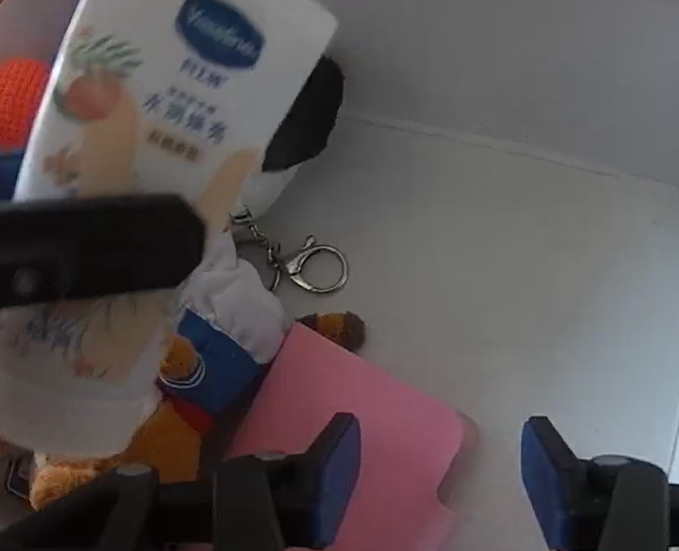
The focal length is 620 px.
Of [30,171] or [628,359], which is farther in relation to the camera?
[628,359]

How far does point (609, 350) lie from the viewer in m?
0.203

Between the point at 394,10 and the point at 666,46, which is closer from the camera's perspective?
the point at 666,46

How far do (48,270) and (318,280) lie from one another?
15.6 cm

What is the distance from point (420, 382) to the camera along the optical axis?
0.713ft

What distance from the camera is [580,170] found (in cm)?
22.6

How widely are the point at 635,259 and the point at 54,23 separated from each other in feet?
0.853

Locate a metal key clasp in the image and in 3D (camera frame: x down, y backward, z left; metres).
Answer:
(308, 258), at (-0.007, -0.243, 0.012)

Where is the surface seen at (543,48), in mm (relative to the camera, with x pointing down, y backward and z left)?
(-69, -173, -60)

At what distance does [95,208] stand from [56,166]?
0.067ft

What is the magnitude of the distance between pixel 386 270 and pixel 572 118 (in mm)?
88

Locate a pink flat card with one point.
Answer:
[396,471]

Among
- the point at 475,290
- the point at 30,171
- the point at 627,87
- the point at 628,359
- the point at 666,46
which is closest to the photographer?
the point at 30,171

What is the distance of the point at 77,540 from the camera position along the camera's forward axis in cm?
7.3

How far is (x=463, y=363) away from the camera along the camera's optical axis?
21.6 cm

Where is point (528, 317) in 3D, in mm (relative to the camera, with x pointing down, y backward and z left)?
(15, -215, -67)

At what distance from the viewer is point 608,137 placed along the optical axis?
0.201m

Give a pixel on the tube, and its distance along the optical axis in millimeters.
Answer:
(152, 153), 114 millimeters

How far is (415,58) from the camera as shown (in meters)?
0.201

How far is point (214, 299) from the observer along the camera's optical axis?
200 mm
